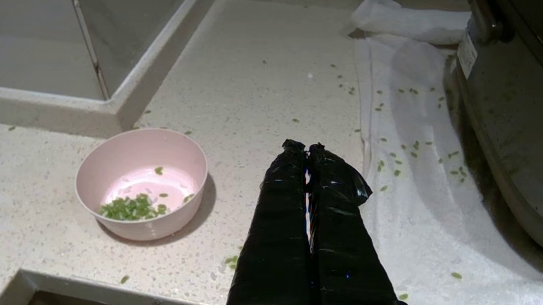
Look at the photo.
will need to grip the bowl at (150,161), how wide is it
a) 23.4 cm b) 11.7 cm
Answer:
b) 11.7 cm
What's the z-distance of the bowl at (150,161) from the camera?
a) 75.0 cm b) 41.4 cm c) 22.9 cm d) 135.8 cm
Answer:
b) 41.4 cm
